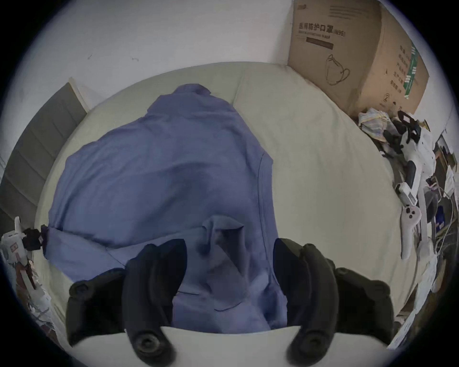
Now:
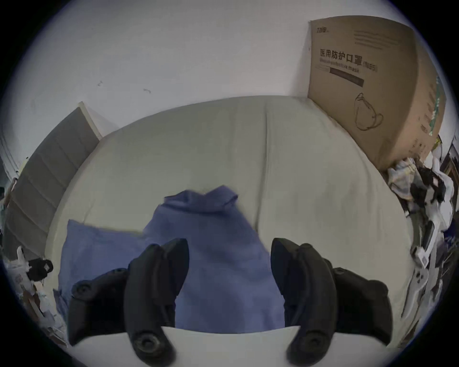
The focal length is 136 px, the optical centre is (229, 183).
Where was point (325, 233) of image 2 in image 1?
[290, 139]
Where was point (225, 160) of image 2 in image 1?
hidden
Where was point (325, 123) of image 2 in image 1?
[298, 80]
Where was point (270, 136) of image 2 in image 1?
[243, 84]
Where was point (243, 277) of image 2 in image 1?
[210, 165]
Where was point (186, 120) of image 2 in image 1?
[171, 80]
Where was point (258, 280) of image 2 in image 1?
[224, 167]
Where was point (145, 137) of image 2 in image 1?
[132, 97]
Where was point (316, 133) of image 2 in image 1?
[287, 85]
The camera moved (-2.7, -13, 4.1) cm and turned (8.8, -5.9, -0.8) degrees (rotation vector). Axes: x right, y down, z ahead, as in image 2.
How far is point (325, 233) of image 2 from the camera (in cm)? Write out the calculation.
Same point in image 1: (290, 139)
Lens distortion: too large to triangulate
Depth by eye ≈ 18.1 cm
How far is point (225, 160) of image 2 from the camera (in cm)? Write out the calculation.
Same point in image 1: hidden, so can't triangulate
Depth by eye ≈ 31.6 cm
